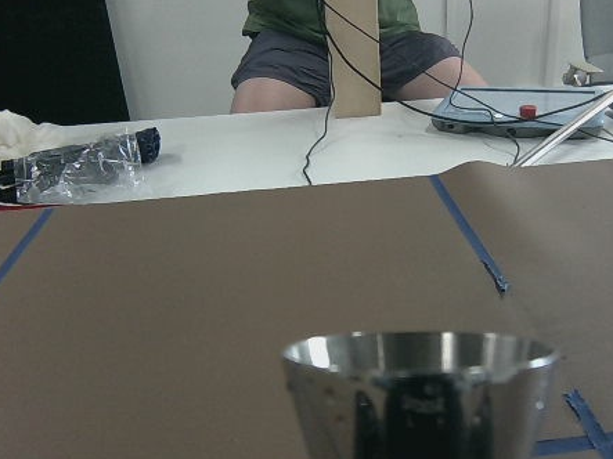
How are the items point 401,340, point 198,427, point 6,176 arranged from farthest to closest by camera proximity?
point 6,176
point 198,427
point 401,340

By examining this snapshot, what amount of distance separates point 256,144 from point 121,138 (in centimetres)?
25.7

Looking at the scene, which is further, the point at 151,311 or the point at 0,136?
the point at 0,136

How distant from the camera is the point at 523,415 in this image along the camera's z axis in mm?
182

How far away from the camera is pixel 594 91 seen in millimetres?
1199

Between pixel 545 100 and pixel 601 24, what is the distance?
1.267m

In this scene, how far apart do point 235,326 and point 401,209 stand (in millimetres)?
229

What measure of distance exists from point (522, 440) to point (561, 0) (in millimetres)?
2691

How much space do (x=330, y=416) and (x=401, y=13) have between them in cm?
153.4

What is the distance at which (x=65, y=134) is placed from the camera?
1.167 m

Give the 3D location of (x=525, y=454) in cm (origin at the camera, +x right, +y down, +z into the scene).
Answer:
(6.5, 6.7, 18.6)

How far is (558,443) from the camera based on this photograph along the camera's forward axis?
333mm

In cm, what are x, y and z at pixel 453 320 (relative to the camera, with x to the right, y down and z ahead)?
(10.3, 6.4, 44.3)

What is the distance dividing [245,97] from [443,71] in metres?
0.467

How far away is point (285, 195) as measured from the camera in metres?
0.671

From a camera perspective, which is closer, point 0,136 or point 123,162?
point 123,162

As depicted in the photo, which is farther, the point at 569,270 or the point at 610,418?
the point at 569,270

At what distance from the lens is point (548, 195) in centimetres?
61.9

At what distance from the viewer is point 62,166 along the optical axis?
942 mm

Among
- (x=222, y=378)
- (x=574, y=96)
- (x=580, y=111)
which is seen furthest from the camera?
(x=574, y=96)

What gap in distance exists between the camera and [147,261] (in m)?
0.564

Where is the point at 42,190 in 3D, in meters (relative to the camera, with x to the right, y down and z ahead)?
(-0.357, -0.053, 0.907)

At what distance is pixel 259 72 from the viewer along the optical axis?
147.0 cm
